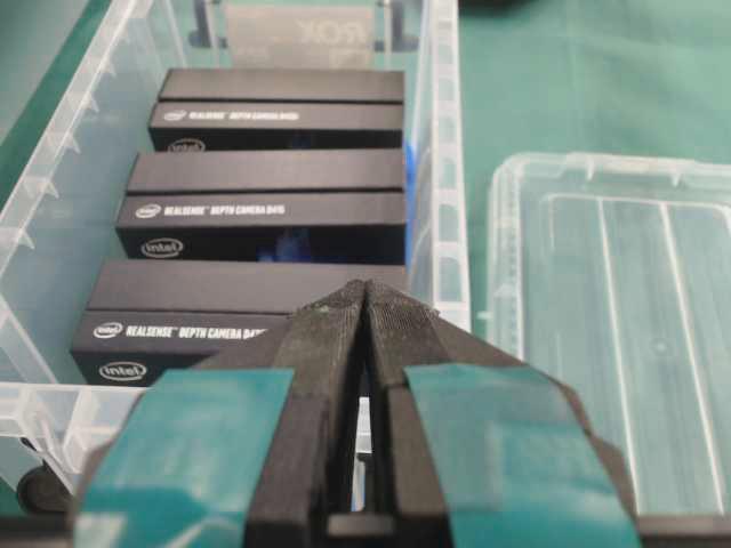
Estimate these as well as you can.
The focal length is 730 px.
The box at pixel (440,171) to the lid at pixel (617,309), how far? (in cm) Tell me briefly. Close to 19.6 cm.
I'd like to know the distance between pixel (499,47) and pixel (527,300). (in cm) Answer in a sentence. My estimate is 29.6 cm.
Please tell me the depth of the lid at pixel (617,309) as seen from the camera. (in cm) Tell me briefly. Depth: 44.9 cm.
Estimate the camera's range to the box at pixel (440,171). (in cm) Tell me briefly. Looks like 31.4 cm.
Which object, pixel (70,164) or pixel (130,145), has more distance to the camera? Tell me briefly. Pixel (130,145), I'd say.
